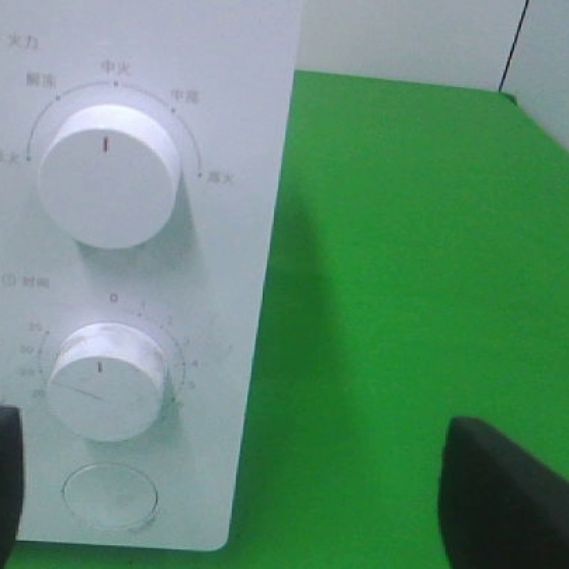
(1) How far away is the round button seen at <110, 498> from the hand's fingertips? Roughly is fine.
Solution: around 17cm
